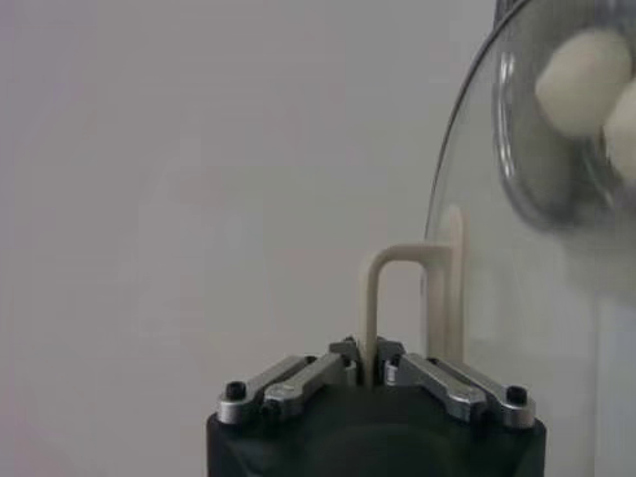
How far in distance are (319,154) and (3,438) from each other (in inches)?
22.06

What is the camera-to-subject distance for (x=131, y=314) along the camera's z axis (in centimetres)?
58.8

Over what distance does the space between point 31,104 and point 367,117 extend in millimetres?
456

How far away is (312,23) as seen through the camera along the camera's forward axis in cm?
59.6

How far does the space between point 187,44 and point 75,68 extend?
0.15 meters

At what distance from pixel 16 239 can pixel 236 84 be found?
14.22 inches

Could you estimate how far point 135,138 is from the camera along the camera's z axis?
0.60 m

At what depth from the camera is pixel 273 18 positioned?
0.60 metres

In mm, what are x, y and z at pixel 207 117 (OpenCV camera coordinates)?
(-149, -165, 594)

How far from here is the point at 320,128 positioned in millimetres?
588

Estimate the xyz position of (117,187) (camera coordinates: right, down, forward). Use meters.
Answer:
(-0.271, -0.069, 0.596)

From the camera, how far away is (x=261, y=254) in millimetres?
584

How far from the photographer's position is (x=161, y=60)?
0.59 metres

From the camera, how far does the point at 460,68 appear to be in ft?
1.87

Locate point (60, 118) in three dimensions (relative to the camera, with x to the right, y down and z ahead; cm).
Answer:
(-34.8, -16.2, 60.0)

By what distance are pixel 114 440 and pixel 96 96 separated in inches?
18.19

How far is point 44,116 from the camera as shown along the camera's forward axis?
60.1cm
